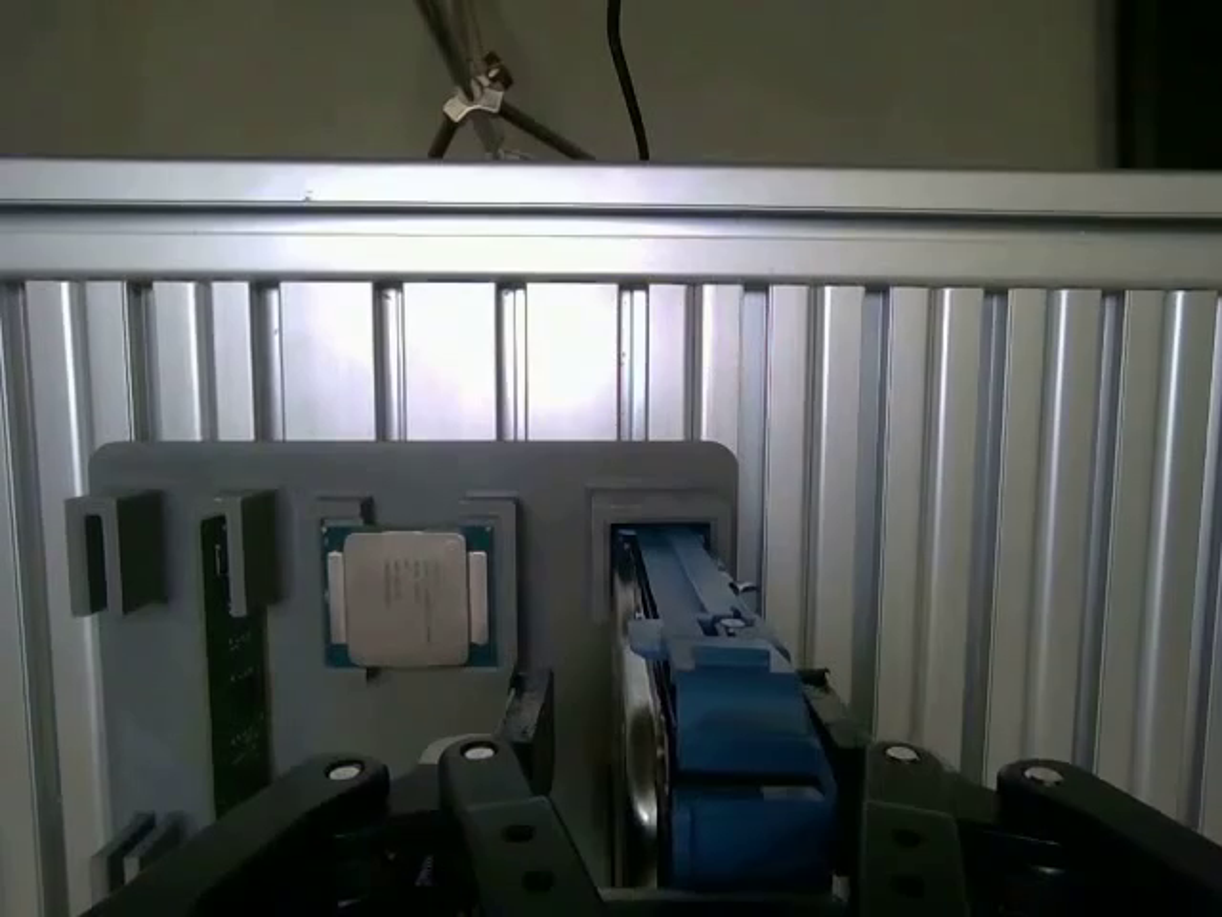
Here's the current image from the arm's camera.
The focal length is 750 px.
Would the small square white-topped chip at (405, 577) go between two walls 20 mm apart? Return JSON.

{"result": false}

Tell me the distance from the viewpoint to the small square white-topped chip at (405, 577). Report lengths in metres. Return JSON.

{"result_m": 0.224}

